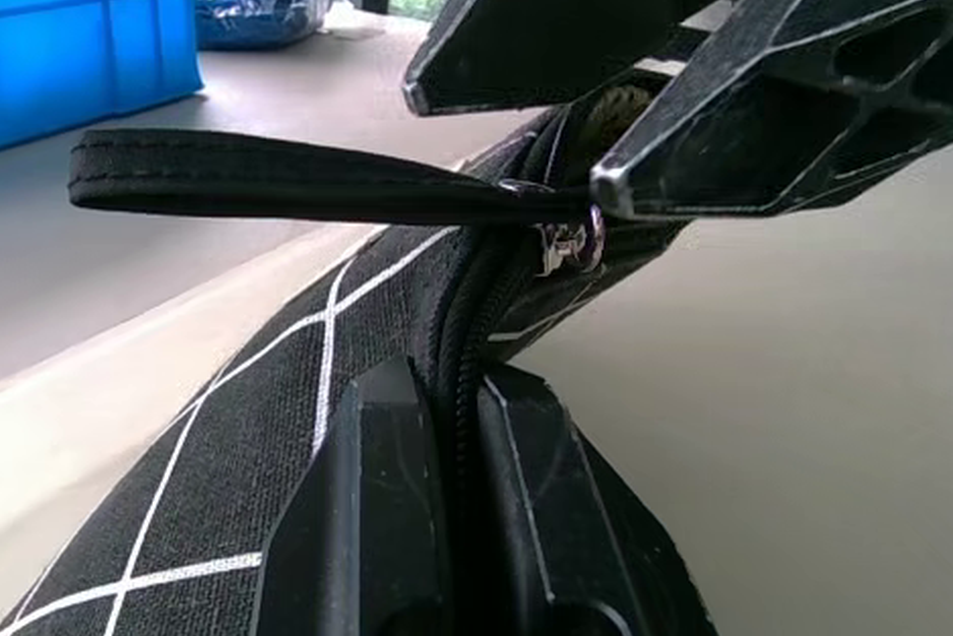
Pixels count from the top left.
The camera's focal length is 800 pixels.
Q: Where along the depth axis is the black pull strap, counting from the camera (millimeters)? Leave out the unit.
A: 85
